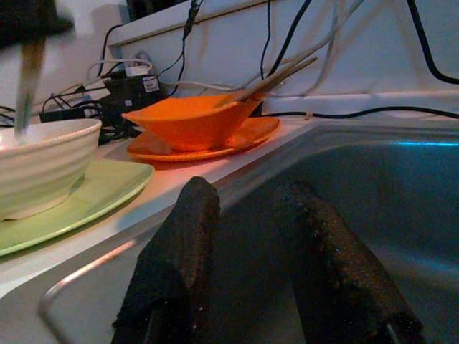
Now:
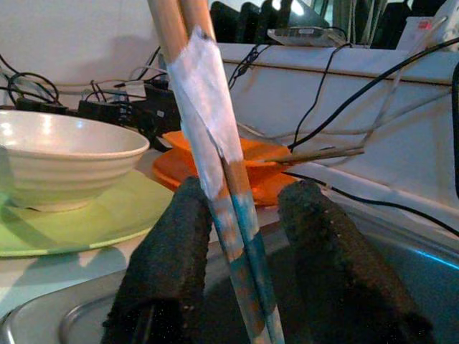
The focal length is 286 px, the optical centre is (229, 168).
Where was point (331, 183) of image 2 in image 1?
[311, 110]
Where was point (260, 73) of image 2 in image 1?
[211, 27]
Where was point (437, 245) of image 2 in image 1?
[427, 131]
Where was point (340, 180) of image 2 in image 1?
[319, 105]
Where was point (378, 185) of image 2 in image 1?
[357, 95]
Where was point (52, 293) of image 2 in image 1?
[29, 281]
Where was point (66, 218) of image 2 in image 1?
[40, 217]
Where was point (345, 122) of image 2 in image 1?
[307, 42]
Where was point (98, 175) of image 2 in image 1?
[50, 162]
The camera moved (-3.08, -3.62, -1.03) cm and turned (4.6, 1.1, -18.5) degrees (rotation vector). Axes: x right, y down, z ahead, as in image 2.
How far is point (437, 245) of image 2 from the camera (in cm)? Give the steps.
Same point in image 1: (427, 131)
Lens distortion: small
With the camera's turn undone = (427, 131) rotated by (-4.6, -1.1, 18.5) degrees = (417, 217)
Parallax in y = 217 − 245 = -28 px
Pixels from centre = 217 − 168 = 49 px
Depth = (focal length × move down − pixels from centre × move ahead) / parallax = (286 × (-3.62) − 49 × (-1.03)) / (-28) = (-1035.32 − (-50.47)) / (-28) = -984.85 / (-28) = 35.2 cm
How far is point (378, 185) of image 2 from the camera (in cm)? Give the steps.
Same point in image 1: (357, 95)
Lens distortion: small
With the camera's turn undone = (357, 95) rotated by (-4.6, -1.1, 18.5) degrees = (362, 161)
Parallax in y = 161 − 185 = -24 px
Pixels from centre = 161 − 168 = -7 px
Depth = (focal length × move down − pixels from centre × move ahead) / parallax = (286 × (-3.62) − (-7) × (-1.03)) / (-24) = (-1035.32 − 7.21) / (-24) = -1042.53 / (-24) = 43.4 cm
